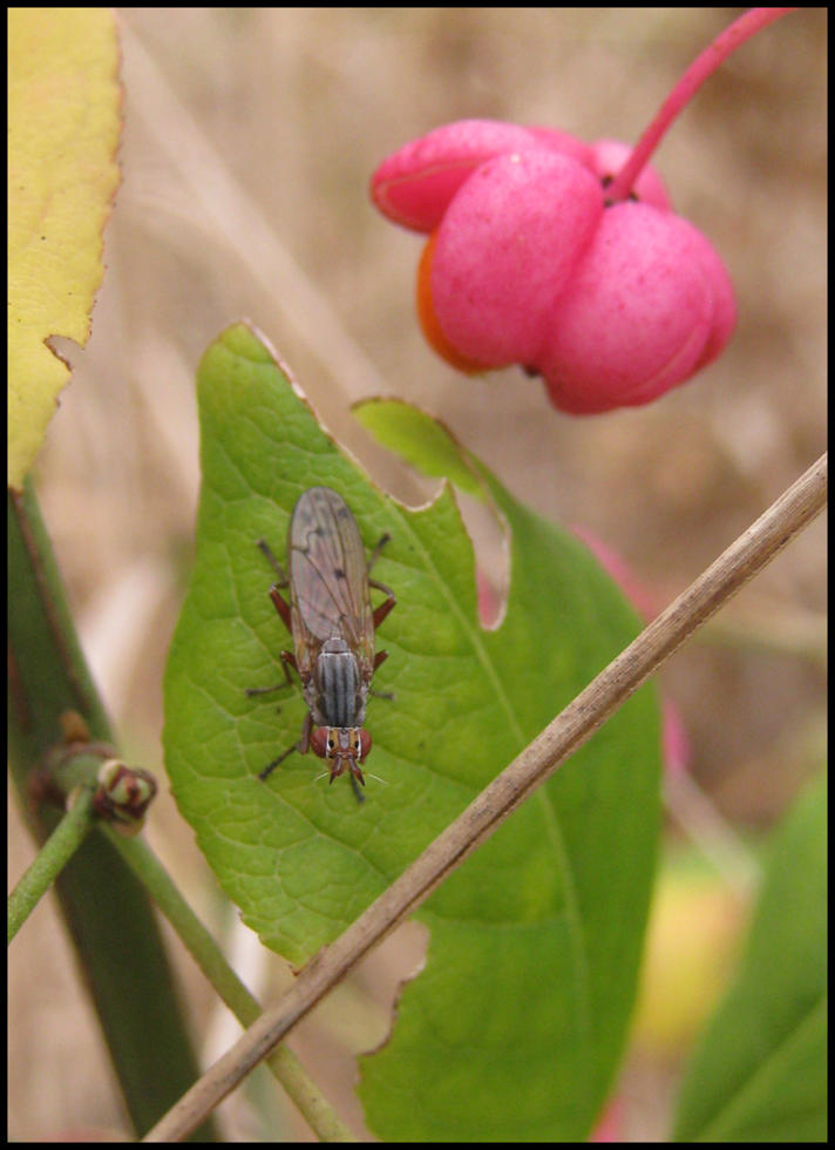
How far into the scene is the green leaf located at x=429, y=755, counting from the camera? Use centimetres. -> 6.2
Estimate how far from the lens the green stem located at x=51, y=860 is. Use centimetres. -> 5.7
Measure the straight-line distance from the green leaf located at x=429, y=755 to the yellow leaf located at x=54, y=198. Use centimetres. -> 2.2
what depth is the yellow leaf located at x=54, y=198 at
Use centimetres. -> 5.9
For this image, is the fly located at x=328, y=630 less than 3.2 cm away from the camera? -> no
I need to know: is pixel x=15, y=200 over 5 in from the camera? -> no
